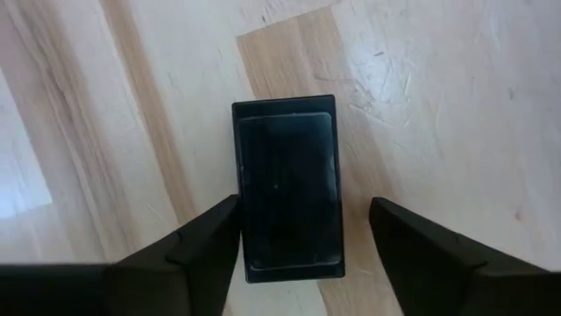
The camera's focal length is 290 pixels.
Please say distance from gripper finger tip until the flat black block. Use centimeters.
3.0
